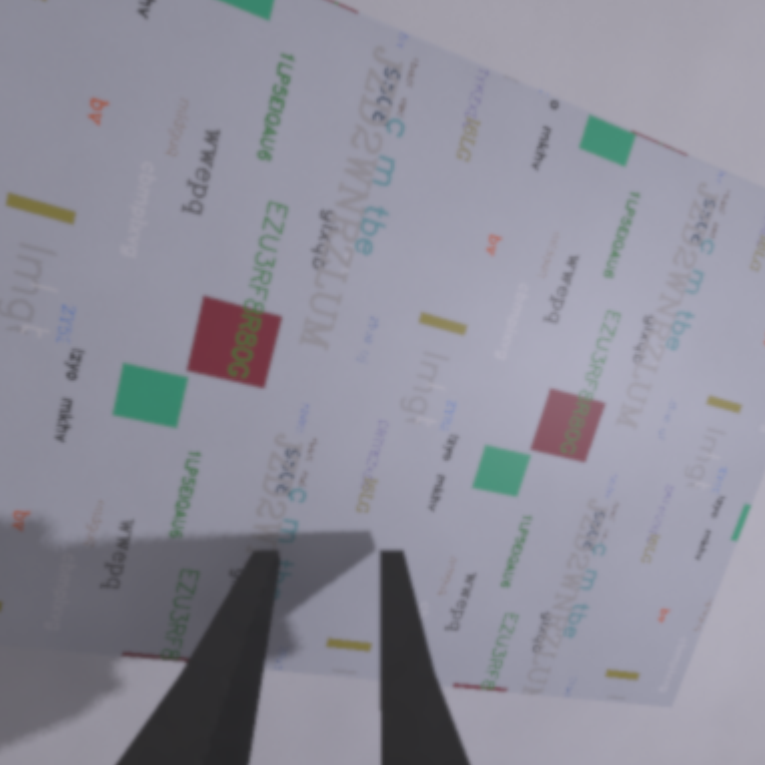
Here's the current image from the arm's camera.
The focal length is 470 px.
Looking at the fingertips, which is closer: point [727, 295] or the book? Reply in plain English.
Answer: The book is nearer.
